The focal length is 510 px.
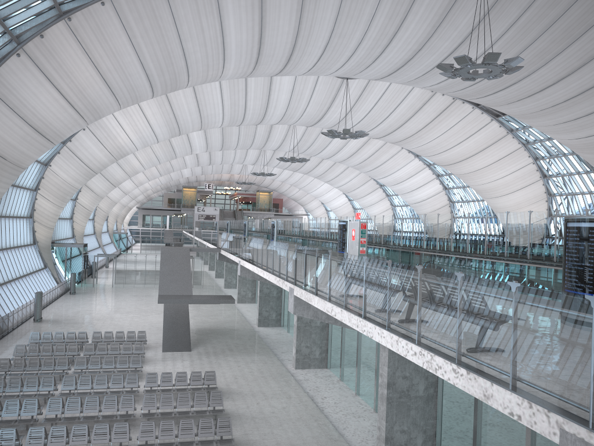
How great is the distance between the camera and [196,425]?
15.6 metres

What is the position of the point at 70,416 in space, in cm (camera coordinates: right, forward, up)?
(-746, 1693, -635)

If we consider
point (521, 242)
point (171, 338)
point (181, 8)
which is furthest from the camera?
point (171, 338)

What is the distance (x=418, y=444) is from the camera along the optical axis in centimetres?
1441

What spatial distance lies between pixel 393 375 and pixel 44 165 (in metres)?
35.9

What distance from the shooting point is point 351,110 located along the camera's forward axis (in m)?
47.9

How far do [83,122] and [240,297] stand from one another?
20.1m

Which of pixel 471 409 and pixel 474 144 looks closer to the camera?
pixel 471 409

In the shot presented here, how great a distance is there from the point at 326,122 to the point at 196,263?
19.1 m

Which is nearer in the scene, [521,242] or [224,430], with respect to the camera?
[521,242]

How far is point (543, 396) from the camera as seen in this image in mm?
4581

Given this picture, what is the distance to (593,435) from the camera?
160 inches

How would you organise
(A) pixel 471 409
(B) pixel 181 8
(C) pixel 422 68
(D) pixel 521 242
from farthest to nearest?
(C) pixel 422 68, (B) pixel 181 8, (D) pixel 521 242, (A) pixel 471 409

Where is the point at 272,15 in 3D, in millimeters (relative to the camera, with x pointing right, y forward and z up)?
(-1223, 26129, 10504)

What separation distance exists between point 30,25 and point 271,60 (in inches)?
514

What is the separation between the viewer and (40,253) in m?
43.9

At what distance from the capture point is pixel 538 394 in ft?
15.2

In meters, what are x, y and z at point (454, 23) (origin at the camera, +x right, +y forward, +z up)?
(8.69, 28.40, 11.00)

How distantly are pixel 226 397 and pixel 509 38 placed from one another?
24.8 meters

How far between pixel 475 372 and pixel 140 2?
74.7 ft

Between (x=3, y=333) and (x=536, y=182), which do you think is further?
(x=536, y=182)

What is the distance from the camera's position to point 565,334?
4355 millimetres

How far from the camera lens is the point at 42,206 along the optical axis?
141ft
